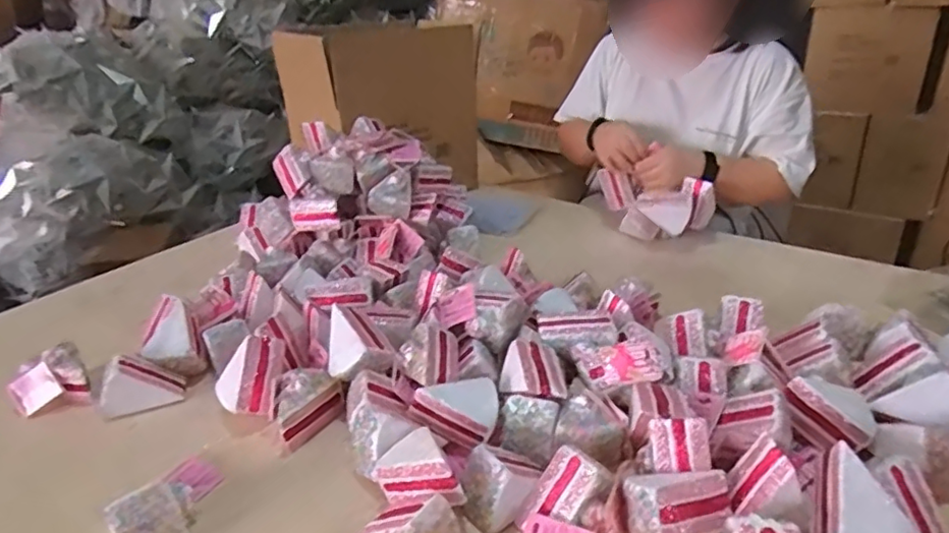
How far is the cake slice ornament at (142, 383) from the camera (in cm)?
77.0
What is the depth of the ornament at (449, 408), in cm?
67.2
